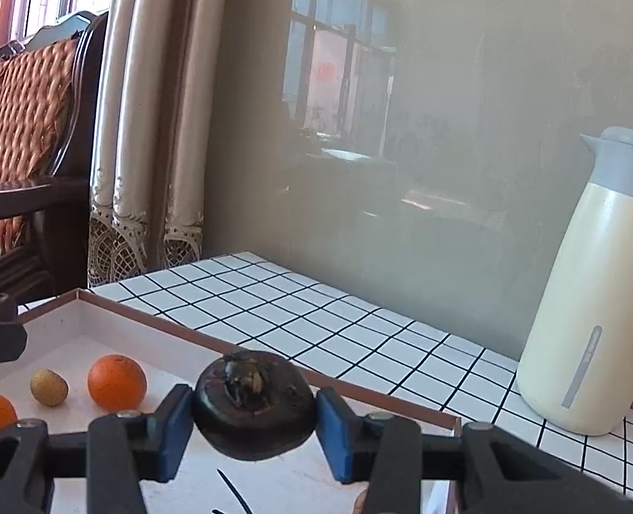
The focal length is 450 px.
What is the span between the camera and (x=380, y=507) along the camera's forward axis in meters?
0.06

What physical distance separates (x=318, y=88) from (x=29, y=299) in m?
0.61

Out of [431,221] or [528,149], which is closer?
[528,149]

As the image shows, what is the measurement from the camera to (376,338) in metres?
0.49

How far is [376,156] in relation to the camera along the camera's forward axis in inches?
23.13

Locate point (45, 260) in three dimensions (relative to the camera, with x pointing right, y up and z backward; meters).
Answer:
(-0.492, -0.001, -0.734)

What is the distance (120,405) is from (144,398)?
29mm

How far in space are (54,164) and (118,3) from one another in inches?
12.58

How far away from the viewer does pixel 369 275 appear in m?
0.61

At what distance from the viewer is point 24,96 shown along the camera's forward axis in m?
0.82

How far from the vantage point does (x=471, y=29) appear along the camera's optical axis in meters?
0.49

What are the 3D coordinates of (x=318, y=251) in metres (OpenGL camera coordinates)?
(0.003, 0.008, -0.655)

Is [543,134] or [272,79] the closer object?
[543,134]

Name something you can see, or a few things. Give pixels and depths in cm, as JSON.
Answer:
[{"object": "tray floor", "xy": [236, 497], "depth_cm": 24.2}]

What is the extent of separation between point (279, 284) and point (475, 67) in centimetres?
37.1

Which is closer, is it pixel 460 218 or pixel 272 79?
pixel 460 218

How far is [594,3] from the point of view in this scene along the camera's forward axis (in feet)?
1.30

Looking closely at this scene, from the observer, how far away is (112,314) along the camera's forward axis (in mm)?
358
